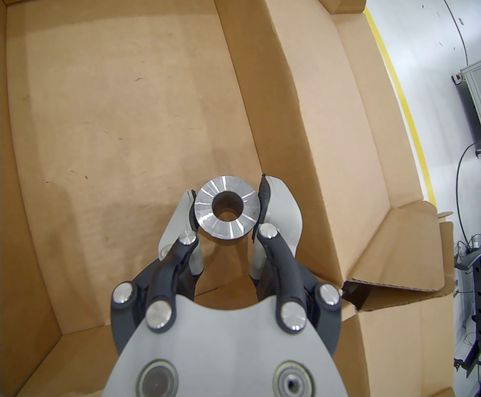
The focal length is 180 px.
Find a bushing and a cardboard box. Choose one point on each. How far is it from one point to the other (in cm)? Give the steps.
Bushing: pixel (203, 210), depth ≈ 10.7 cm
Cardboard box: pixel (113, 113), depth ≈ 15.1 cm
Difference in the image plane ≈ 11.6 cm
Depth difference = 15.1 - 10.7 = 4.4 cm
Straight-line distance = √(difference in the image plane² + depth difference²) = √(11.6² + 4.4²) = 12.4 cm
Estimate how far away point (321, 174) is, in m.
0.122
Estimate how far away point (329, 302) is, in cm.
6.6
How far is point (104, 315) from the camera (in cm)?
13.9
